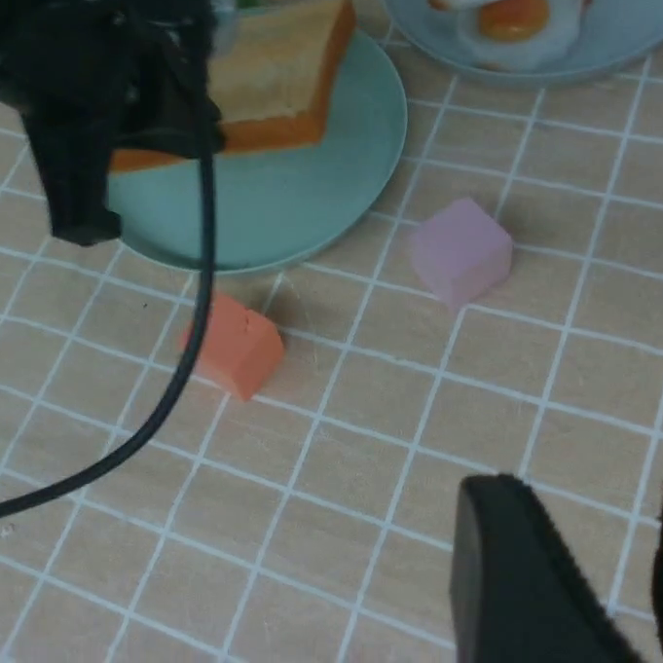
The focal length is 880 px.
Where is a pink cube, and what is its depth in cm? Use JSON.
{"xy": [460, 248], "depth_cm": 41.5}
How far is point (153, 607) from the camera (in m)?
0.405
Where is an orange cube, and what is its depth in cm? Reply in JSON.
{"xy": [233, 345], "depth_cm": 41.9}
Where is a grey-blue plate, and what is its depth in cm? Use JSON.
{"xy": [645, 21], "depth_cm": 48.6}
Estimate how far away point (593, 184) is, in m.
0.453
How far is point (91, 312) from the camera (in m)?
0.488
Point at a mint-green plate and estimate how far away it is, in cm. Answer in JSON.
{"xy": [297, 197], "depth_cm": 48.9}
